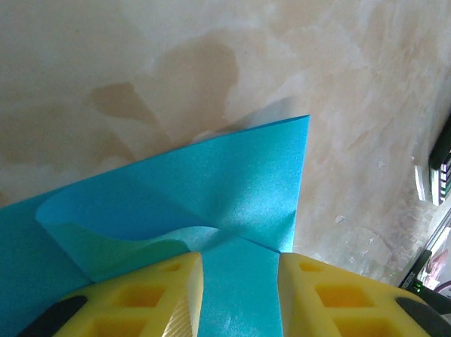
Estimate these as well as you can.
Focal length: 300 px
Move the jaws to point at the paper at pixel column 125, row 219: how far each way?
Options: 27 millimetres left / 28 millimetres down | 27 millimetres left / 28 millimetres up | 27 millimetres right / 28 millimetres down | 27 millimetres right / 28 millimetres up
27 millimetres left / 28 millimetres up

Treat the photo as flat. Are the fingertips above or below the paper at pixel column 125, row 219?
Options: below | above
below

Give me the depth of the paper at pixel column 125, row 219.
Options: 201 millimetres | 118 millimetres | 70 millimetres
70 millimetres

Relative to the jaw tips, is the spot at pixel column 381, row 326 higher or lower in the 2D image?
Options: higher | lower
lower

